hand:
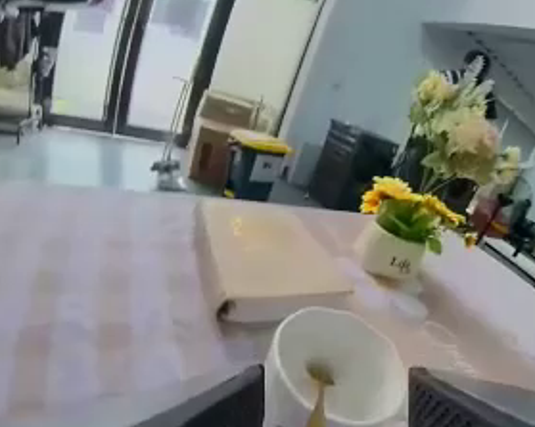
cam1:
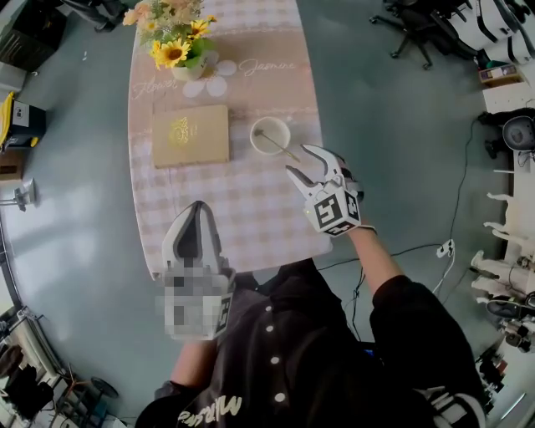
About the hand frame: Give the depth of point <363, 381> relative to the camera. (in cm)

19 centimetres.

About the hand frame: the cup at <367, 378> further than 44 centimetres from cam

No.

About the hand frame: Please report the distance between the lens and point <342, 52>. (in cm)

286 centimetres.

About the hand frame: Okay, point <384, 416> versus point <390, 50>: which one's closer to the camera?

Point <384, 416>.

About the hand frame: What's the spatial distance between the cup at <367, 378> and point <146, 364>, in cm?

19 centimetres.

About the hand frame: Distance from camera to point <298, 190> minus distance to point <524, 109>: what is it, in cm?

-65 centimetres.

